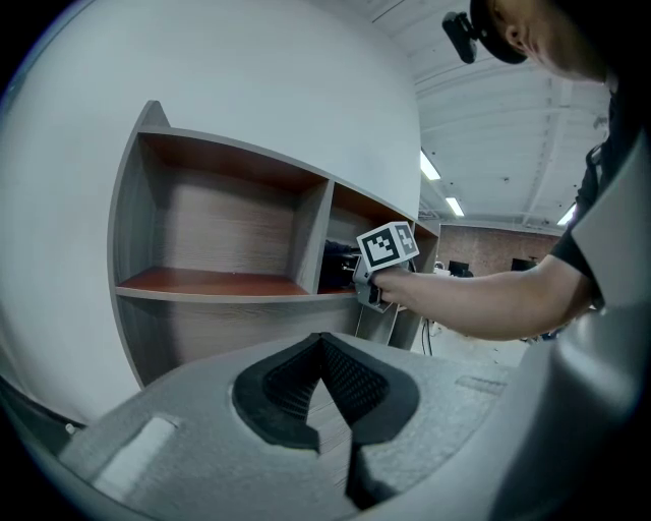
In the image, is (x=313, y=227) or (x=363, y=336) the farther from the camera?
(x=363, y=336)

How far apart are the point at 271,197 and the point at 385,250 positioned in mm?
268

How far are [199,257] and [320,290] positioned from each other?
25.9cm

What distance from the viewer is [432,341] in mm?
2002

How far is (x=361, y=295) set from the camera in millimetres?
303

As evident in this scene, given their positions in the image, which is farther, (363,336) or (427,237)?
(427,237)

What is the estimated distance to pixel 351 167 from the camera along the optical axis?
437 millimetres

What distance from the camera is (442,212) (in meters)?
3.978

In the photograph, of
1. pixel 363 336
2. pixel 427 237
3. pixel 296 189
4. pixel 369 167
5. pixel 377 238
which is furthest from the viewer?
pixel 427 237

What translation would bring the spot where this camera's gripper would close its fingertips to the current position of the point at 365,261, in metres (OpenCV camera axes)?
(0.062, -0.049, 0.147)

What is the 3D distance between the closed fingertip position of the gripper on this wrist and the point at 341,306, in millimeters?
406

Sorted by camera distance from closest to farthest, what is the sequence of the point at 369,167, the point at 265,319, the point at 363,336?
the point at 265,319 < the point at 369,167 < the point at 363,336

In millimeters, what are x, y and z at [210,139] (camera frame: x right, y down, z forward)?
(-151, -156, 143)

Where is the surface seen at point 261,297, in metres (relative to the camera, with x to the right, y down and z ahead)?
(-0.096, 0.060, 0.221)

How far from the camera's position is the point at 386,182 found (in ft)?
1.760

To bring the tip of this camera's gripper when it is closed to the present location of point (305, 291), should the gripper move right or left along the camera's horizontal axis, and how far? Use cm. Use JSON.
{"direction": "left", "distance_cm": 4.3}

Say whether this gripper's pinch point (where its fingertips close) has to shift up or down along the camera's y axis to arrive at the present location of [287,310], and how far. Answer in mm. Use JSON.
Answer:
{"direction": "down", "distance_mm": 87}

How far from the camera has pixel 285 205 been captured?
0.347 m

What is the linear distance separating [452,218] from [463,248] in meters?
1.051

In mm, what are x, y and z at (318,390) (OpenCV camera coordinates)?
(-18, 399, 380)

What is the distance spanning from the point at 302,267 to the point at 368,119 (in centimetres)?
60.0

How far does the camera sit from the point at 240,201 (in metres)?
0.292

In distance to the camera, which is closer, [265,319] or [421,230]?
[265,319]

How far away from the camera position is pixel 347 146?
0.418 m

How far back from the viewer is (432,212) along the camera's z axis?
13.428 feet

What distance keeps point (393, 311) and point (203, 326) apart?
0.520 m

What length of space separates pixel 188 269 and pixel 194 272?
0.078 feet
